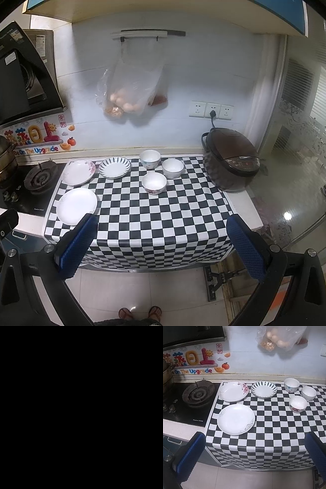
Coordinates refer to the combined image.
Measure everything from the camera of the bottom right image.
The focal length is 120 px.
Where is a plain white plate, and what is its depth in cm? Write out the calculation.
Location: (235, 419)
Edges: (217, 419), (255, 419)
Span in the image = 255 − 217 = 38 px
Physical span ≈ 21.1 cm
Distance from the camera = focal length × physical span ÷ span in the image = 120 × 21.1 ÷ 38 = 66.6 cm
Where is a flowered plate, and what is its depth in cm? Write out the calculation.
Location: (234, 391)
Edges: (219, 392), (248, 392)
Span in the image = 248 − 219 = 29 px
Physical span ≈ 20.6 cm
Distance from the camera = focal length × physical span ÷ span in the image = 120 × 20.6 ÷ 29 = 85.2 cm
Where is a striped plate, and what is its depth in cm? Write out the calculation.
Location: (263, 389)
Edges: (251, 390), (276, 390)
Span in the image = 276 − 251 = 25 px
Physical span ≈ 18.1 cm
Distance from the camera = focal length × physical span ÷ span in the image = 120 × 18.1 ÷ 25 = 86.9 cm
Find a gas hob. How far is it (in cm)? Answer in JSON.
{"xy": [181, 403], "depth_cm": 73.9}
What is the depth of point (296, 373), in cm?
86.1
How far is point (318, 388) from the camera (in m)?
0.849
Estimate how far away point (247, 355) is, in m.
0.809
